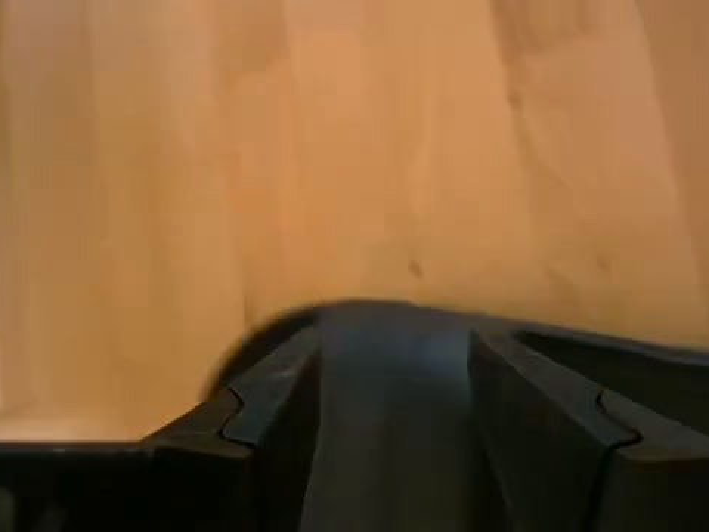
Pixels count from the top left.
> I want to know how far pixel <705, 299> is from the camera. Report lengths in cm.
Estimated at 16.1 centimeters.
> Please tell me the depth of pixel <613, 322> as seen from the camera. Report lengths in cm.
It's about 17.1 centimeters away.
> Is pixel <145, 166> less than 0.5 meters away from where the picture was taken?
Yes
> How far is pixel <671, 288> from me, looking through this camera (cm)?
Looks like 16.5 centimeters.
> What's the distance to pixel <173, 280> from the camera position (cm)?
25.3 centimeters, roughly.
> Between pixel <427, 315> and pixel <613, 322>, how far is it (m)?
Estimated: 0.067 meters.
